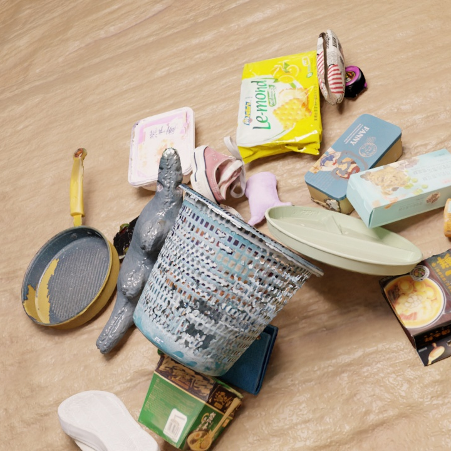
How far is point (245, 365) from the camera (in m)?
0.846
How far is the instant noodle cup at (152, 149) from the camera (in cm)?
113.7
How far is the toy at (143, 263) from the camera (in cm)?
95.0
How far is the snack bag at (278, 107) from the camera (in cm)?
108.8
